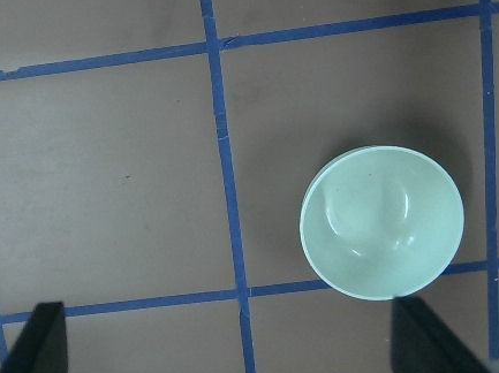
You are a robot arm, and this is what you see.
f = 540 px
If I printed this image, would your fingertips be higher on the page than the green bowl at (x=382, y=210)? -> no
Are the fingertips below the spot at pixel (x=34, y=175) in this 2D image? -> yes
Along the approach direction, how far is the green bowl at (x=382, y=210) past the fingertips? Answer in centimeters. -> 32.7 centimeters
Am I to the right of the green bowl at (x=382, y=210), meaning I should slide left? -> no
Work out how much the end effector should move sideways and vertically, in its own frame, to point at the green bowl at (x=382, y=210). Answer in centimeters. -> right 16.7 centimeters and down 6.3 centimeters
